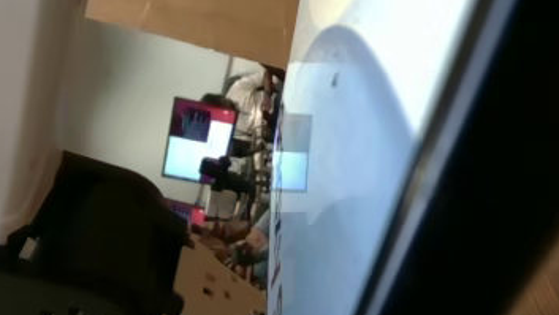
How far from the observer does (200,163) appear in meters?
2.669

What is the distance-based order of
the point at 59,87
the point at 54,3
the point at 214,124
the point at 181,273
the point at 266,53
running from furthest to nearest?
1. the point at 214,124
2. the point at 266,53
3. the point at 181,273
4. the point at 59,87
5. the point at 54,3

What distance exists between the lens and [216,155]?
2845 mm

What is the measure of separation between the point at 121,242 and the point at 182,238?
4.5cm

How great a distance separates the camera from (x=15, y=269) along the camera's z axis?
9.43 inches

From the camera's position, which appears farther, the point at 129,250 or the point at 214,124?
the point at 214,124

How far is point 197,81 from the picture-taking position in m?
3.971

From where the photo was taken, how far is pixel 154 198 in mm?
315

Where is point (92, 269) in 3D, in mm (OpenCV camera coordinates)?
(-90, 54, 256)

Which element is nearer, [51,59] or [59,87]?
[51,59]

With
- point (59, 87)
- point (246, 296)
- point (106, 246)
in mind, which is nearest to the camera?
point (59, 87)

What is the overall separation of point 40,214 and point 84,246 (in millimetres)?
29

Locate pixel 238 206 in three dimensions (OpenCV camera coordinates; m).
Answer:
(-0.204, 0.249, 2.641)

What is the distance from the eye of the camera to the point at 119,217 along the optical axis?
0.287 meters

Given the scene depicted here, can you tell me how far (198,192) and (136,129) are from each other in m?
1.104

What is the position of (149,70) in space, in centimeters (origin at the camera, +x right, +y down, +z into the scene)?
(-95.4, -64.6, 387.8)

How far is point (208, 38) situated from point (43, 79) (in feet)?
2.090

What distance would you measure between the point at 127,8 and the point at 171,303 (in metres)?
0.638

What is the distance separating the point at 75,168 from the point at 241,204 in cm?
234.5

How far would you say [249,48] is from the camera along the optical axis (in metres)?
0.825

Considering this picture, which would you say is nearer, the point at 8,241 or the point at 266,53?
the point at 8,241

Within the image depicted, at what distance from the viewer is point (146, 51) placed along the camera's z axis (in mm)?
3877

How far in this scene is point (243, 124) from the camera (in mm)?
3466
